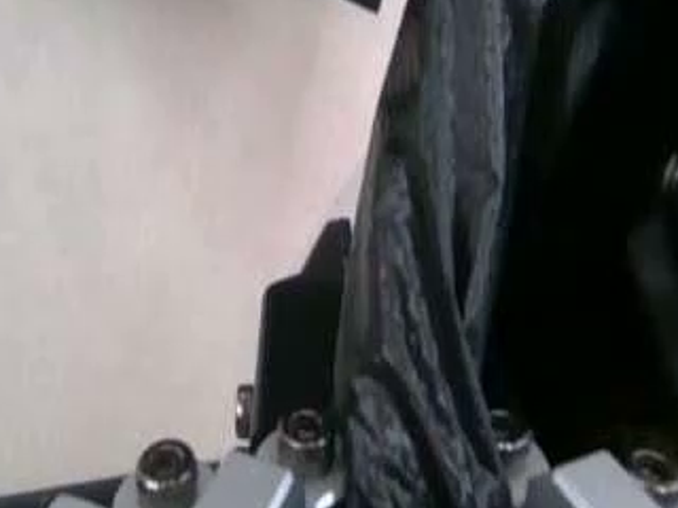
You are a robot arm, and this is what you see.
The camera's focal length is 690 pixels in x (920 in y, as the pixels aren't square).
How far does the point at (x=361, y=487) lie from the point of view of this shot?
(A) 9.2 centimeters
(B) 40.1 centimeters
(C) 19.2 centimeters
(A)
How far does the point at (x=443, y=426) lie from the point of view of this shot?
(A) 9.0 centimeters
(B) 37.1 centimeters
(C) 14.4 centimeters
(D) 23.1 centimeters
(A)
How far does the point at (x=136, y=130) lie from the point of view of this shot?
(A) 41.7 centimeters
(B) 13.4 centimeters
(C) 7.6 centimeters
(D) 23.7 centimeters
(A)
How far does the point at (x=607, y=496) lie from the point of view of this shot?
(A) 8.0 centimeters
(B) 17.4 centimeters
(A)
